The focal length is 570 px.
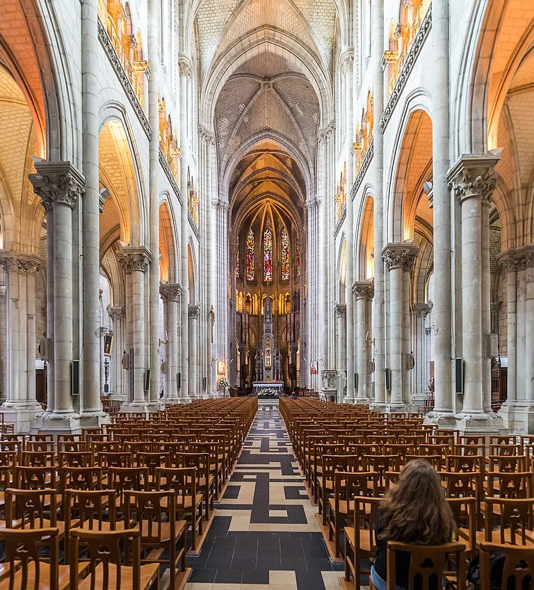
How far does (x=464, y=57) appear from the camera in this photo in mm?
12468

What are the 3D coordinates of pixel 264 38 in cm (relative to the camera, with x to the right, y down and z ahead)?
(-17, -1775, 3932)

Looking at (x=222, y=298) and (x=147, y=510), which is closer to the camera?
(x=147, y=510)

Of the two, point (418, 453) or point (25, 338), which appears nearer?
point (418, 453)

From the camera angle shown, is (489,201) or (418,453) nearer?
(418,453)

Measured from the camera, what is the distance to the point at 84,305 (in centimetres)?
1341

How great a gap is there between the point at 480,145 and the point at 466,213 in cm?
148

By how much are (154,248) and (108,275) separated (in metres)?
17.5

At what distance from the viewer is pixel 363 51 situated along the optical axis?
87.0 ft

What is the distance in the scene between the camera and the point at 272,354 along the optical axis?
63302mm

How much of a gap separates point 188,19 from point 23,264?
1827cm

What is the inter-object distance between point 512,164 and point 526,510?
18.0 metres

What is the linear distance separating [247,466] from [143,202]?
40.0 ft

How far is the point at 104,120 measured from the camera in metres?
15.9

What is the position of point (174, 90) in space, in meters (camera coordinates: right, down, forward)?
(-4.81, -10.65, 29.64)

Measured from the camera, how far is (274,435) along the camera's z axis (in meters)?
18.7

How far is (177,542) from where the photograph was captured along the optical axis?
6.52 meters

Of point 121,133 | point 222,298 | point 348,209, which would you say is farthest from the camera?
point 222,298

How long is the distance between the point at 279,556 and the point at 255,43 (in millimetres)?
39353

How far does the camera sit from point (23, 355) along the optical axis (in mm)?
20835

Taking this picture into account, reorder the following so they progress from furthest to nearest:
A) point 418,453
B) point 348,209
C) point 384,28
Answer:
1. point 348,209
2. point 384,28
3. point 418,453

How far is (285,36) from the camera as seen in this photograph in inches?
1537

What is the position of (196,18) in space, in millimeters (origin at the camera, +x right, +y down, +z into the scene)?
(-4531, -17747, 36446)
